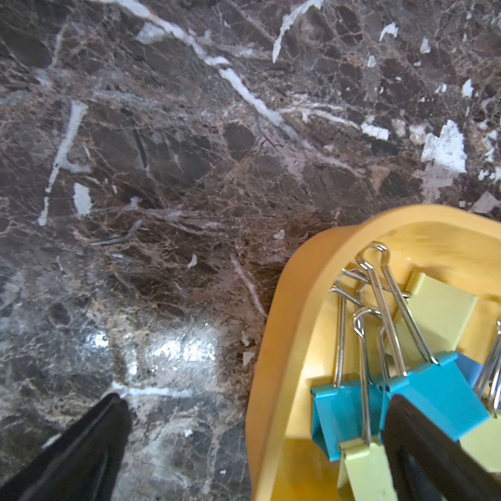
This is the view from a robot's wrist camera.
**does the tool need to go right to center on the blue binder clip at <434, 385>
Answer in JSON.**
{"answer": true}

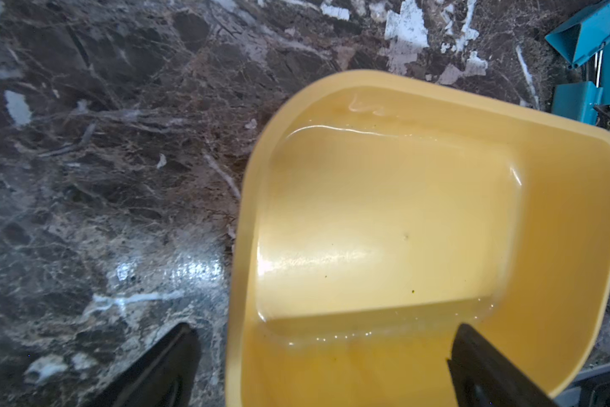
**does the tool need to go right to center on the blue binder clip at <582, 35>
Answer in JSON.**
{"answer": true}

